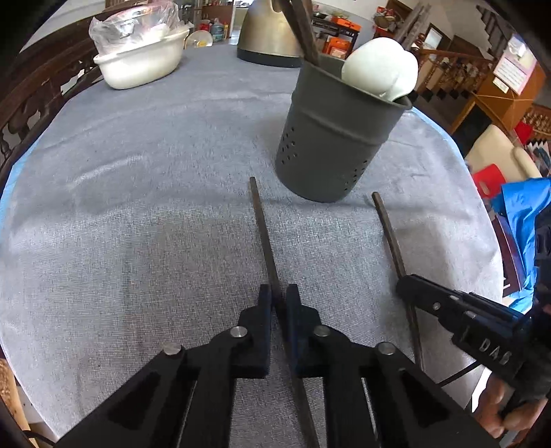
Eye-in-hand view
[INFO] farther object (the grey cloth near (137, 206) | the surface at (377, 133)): The grey cloth near (137, 206)
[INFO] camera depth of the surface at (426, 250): 0.183 metres
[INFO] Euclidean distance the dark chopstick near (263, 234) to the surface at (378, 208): 0.119 metres
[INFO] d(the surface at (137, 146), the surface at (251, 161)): 0.129 metres
